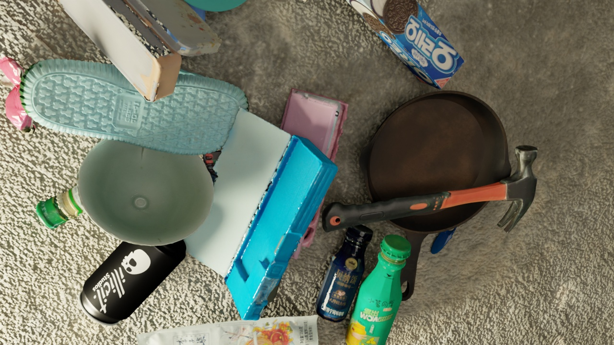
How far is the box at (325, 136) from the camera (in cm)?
63.0
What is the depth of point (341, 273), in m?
0.68
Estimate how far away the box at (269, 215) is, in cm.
60.9
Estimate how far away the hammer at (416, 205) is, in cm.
66.6
